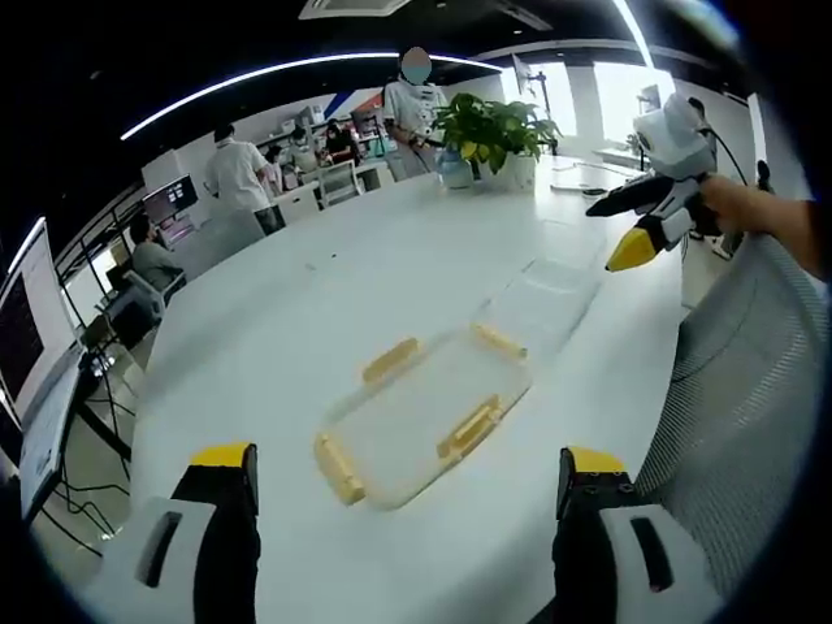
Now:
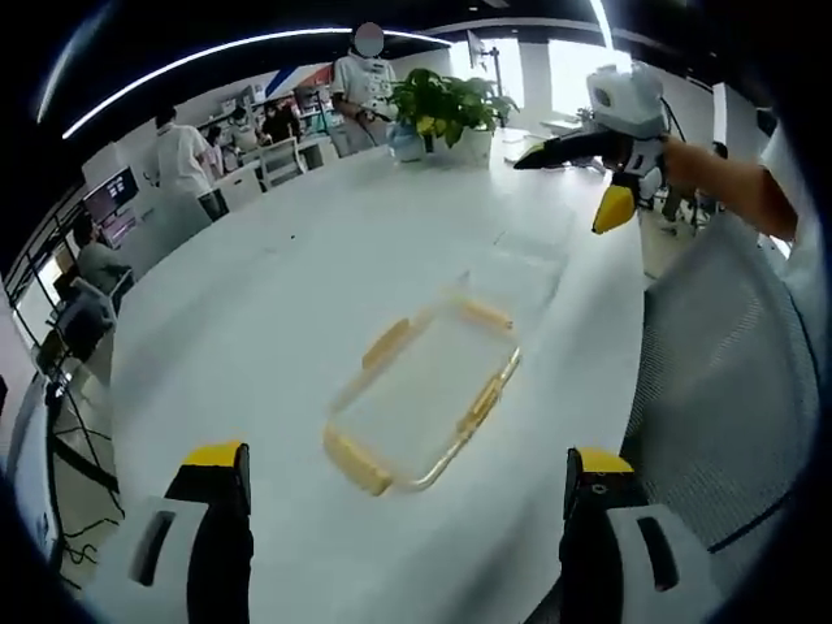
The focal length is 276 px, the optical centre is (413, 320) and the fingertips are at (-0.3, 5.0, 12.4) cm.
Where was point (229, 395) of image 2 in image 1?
[247, 396]
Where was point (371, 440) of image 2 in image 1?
[357, 452]
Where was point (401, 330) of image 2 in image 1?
[407, 349]
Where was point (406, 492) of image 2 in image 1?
[377, 507]
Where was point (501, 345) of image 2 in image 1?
[510, 372]
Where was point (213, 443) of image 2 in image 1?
[222, 444]
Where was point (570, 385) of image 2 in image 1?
[583, 416]
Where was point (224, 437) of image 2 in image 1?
[235, 437]
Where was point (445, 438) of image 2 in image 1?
[428, 461]
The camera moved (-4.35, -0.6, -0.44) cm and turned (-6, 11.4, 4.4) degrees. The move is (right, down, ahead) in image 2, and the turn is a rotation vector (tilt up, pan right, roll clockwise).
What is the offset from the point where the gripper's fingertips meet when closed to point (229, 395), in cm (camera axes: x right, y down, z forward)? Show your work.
Match in image 1: (247, 396)
Lens distortion: noticeable, but triangulation still works here
Without the rotation = (247, 396) rotated by (6, -11.4, -4.4) degrees = (174, 391)
Parallax in x = 174 - 229 = -55 px
Pixels from centre = 174 - 413 = -239 px
Depth = (focal length * move right - pixels from centre * move ahead) / parallax = (276 * (-4.35) - (-239) * (-0.44)) / (-55) = (-1200.6 - 105.16) / (-55) = -1305.76 / (-55) = 23.7 cm
Right of the camera ~ -19.5 cm
Down from the camera ~ 7.9 cm
Offset = (right, down, depth) - fingertips = (-19.5, 7.9, 23.7) - (-0.3, 5.0, 12.4) = (-19.2, 2.9, 11.3) cm
Between the fingers? no
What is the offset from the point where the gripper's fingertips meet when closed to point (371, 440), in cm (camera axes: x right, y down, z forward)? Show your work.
Match in image 1: (357, 452)
Lens distortion: small
Without the rotation = (357, 452) rotated by (6, -11.4, -4.4) degrees = (310, 430)
Parallax in x = 310 - 371 = -61 px
Pixels from centre = 310 - 413 = -103 px
Depth = (focal length * move right - pixels from centre * move ahead) / parallax = (276 * (-4.35) - (-103) * (-0.44)) / (-61) = (-1200.6 - 45.32) / (-61) = -1245.92 / (-61) = 20.4 cm
Right of the camera ~ -3.3 cm
Down from the camera ~ 9.6 cm
Offset = (right, down, depth) - fingertips = (-3.3, 9.6, 20.4) - (-0.3, 5.0, 12.4) = (-3.0, 4.6, 8.0) cm
Between the fingers? no
